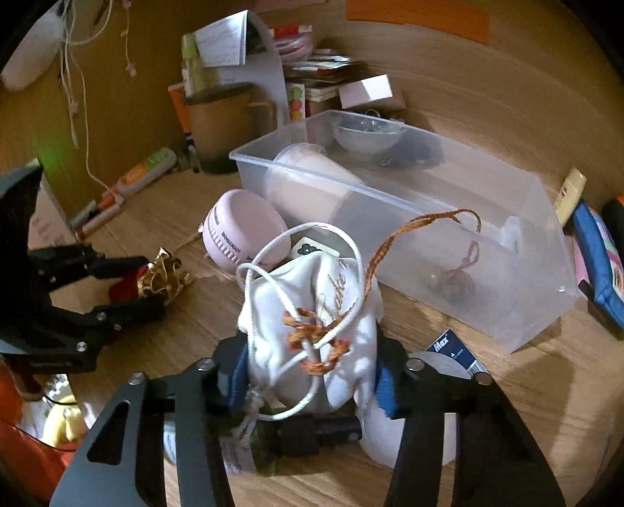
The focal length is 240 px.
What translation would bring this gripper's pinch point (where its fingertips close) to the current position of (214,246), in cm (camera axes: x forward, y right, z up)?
(1.4, -6.0, 4.5)

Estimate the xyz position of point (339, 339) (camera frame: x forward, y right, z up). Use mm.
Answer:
(89, 12, -30)

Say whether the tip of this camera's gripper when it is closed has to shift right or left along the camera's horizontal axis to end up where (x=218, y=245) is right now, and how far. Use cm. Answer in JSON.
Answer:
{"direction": "left", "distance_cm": 5.6}

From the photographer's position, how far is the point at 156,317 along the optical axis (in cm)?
14.3

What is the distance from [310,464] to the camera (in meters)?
0.094

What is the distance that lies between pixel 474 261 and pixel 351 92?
0.856ft

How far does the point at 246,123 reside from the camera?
26.2cm

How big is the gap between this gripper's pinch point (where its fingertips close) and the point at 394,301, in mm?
69

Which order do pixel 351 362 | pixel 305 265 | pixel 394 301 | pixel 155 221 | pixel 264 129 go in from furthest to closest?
pixel 264 129, pixel 155 221, pixel 394 301, pixel 305 265, pixel 351 362

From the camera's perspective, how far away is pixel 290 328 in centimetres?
9.1

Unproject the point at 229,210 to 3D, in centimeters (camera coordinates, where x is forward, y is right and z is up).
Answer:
(14.2, -4.9, 3.0)

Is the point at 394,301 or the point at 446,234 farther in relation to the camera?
the point at 394,301

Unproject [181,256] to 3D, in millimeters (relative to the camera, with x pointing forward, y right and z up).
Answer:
(200, -116, 3)

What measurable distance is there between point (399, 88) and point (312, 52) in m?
0.133

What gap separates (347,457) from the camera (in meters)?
0.096

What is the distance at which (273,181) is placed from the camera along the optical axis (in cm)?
16.6

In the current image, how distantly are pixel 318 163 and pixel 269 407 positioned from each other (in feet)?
0.527

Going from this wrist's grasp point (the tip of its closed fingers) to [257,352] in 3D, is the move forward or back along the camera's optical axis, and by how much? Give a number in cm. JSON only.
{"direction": "back", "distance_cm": 4.1}

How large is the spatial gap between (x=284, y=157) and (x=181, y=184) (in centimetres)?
20.0

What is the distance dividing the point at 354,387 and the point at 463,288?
0.093m

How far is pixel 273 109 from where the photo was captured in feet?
0.820

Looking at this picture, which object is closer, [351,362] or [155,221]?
[351,362]

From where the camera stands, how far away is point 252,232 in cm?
14.6

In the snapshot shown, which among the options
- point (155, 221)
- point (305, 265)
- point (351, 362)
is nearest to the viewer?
point (351, 362)

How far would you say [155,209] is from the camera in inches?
10.13

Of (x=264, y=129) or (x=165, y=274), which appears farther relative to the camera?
(x=264, y=129)

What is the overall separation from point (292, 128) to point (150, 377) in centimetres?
24.5
